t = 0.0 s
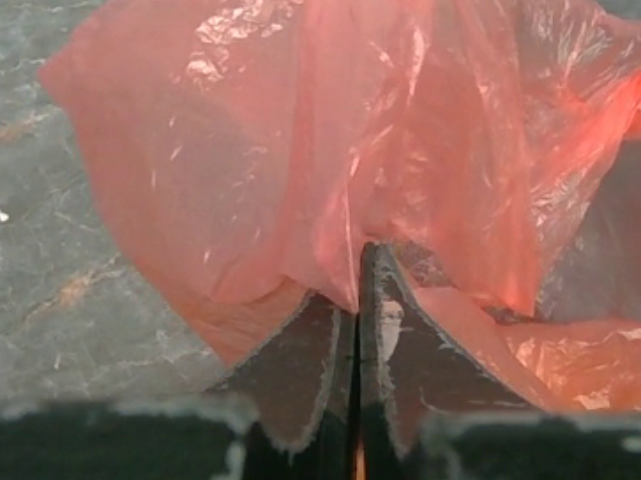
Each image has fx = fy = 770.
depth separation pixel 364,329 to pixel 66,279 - 12.0 inches.
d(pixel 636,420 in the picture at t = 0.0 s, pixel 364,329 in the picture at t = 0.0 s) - 2.8 inches.
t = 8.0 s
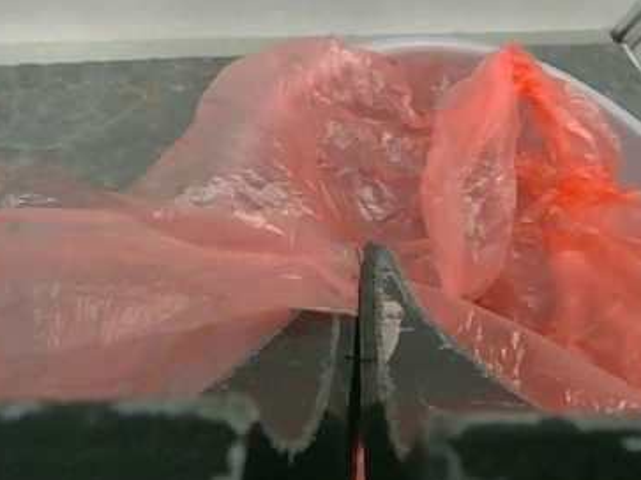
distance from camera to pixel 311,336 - 3.9 inches.
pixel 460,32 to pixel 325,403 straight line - 28.9 inches.
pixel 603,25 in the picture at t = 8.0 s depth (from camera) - 33.7 inches.
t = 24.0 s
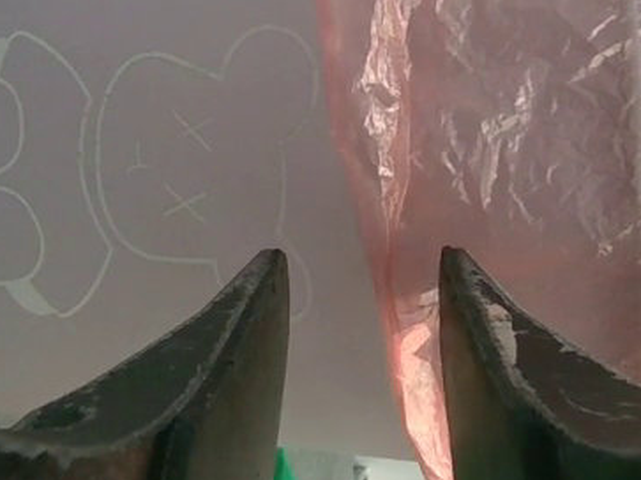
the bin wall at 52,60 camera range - 7.3 inches.
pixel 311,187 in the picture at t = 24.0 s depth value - 6.4 inches.
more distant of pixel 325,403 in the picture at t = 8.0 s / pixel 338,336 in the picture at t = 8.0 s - Pixel 338,336 in the picture at t = 8.0 s.
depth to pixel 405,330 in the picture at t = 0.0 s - 4.0 inches.
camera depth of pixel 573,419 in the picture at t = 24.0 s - 2.8 inches.
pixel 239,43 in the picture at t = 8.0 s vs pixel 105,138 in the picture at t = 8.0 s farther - Pixel 239,43 in the picture at t = 8.0 s.
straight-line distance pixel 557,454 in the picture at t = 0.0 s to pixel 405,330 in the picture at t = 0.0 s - 2.7 inches.
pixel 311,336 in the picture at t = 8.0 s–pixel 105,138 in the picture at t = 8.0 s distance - 19.0 inches.
